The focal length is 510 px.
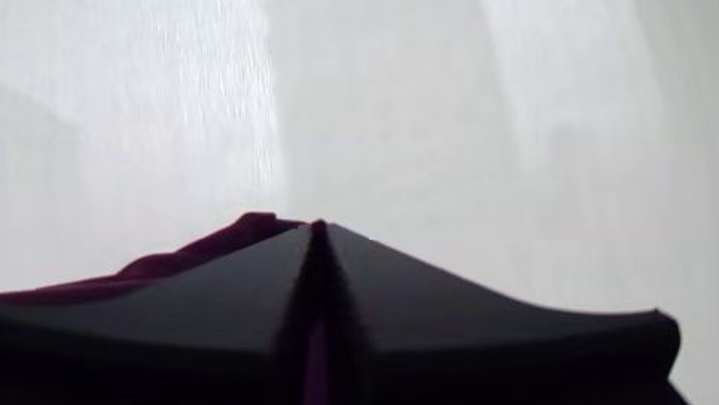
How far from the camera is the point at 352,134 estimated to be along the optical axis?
0.482m

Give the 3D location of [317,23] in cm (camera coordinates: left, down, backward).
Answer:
(4.0, -17.6, -48.1)

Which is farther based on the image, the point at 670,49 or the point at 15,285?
the point at 670,49

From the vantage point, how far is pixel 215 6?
0.475 metres

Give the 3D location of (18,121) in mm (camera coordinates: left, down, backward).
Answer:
(366, -72, -459)

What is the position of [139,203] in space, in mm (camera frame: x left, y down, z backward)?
(213, 6, -467)

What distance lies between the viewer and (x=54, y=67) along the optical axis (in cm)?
46.3

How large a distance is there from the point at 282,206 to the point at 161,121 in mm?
145

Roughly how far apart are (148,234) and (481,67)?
36.9cm

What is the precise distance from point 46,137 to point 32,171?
0.041 metres

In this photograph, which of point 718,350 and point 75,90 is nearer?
point 75,90

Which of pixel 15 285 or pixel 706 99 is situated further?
pixel 706 99

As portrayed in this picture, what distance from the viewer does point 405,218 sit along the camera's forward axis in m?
0.485

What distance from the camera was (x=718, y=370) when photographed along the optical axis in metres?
0.514

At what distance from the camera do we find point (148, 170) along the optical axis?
0.468 metres

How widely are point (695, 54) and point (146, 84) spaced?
25.07 inches

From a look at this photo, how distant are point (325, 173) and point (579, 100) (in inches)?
10.91

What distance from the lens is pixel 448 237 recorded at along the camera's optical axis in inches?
19.20

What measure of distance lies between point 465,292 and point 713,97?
0.635m

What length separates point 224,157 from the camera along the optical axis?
1.553ft

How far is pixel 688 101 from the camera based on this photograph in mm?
513
